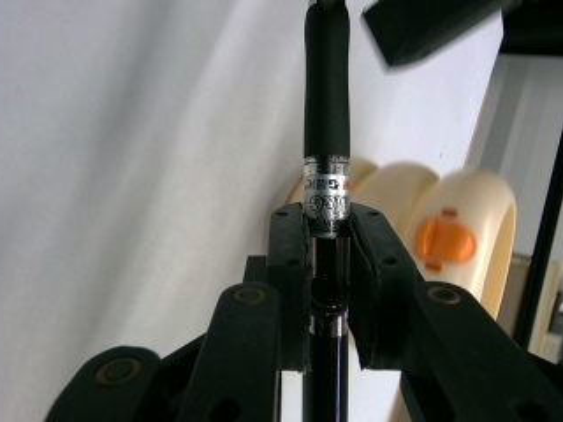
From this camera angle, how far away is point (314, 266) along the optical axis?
0.289ft

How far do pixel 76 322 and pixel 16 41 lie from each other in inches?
3.32

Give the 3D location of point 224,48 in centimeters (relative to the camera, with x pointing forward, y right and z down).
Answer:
(15.2, -2.3, -6.5)

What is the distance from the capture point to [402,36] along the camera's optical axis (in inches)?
4.40

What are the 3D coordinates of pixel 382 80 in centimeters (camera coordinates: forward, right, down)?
(26.5, 7.1, -9.2)

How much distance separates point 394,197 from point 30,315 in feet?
0.460

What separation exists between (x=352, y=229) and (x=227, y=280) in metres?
0.101

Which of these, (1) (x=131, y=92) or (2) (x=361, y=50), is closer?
(1) (x=131, y=92)

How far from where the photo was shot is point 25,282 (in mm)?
111

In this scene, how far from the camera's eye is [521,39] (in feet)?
4.198

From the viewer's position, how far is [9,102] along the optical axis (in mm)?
101

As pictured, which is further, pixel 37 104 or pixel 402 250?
pixel 37 104

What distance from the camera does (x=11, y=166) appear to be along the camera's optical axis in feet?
0.341

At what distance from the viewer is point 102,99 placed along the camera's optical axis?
0.392 ft

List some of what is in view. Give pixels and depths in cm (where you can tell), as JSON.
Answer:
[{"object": "silver band", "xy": [326, 194]}, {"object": "pen", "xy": [326, 97], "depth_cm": 8.0}]

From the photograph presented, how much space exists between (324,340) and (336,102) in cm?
5.2

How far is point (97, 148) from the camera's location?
0.397 feet

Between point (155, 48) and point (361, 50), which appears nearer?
point (155, 48)
